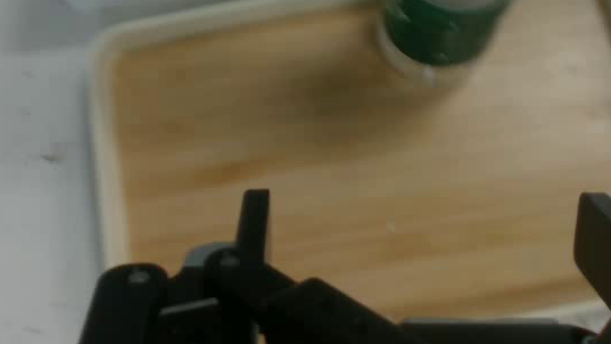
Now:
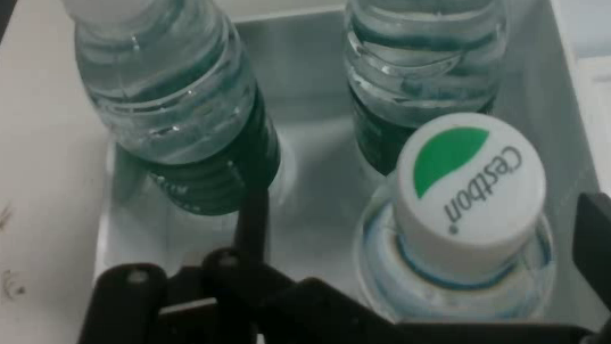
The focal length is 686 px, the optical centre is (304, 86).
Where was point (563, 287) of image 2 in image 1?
out of view
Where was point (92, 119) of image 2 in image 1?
out of view
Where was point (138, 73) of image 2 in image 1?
out of view
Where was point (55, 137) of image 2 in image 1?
out of view
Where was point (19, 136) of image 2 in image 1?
out of view
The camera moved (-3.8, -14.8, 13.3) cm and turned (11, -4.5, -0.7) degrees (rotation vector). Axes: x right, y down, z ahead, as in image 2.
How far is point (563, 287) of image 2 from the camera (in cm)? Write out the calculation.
Match in image 1: out of view, so can't triangulate
Depth: about 30.8 cm
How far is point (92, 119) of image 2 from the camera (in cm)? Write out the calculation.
Match in image 1: out of view, so can't triangulate
Depth: about 39.4 cm
